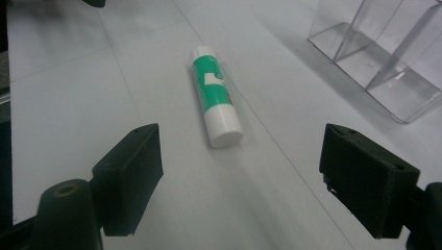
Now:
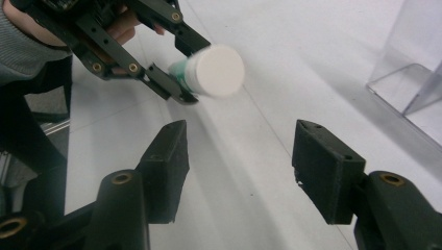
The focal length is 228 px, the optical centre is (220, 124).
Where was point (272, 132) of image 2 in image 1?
[227, 77]
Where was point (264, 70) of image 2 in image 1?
[219, 24]
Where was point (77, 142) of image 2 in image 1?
[22, 90]
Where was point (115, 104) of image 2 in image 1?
[65, 54]
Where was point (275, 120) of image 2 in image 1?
[229, 67]
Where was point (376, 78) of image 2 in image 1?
[314, 33]
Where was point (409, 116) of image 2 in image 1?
[338, 62]
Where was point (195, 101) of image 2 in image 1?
moved
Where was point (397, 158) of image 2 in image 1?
[327, 94]
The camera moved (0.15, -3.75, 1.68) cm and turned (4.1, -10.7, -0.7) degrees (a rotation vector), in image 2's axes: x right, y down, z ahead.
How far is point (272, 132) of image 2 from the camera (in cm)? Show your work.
Same point in image 1: (227, 77)
Lens distortion: small
With the camera's turn undone = (227, 77) rotated by (-4.1, 10.7, 0.7) degrees = (271, 93)
Disparity in y = 93 - 132 = -39 px
Pixels from centre = 93 - 124 = -31 px
Depth = (focal length * move down - pixels from centre * move ahead) / disparity = (228 * (-3.75) - (-31) * 1.68) / (-39) = (-855 - (-52.08)) / (-39) = -802.92 / (-39) = 20.6 cm
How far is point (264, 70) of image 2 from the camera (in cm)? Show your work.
Same point in image 1: (219, 24)
Lens distortion: small
With the camera's turn undone = (219, 24) rotated by (-4.1, 10.7, 0.7) degrees = (263, 42)
Disparity in y = 42 - 70 = -28 px
Pixels from centre = 42 - 124 = -82 px
Depth = (focal length * move down - pixels from centre * move ahead) / disparity = (228 * (-3.75) - (-82) * 1.68) / (-28) = (-855 - (-137.76)) / (-28) = -717.24 / (-28) = 25.6 cm
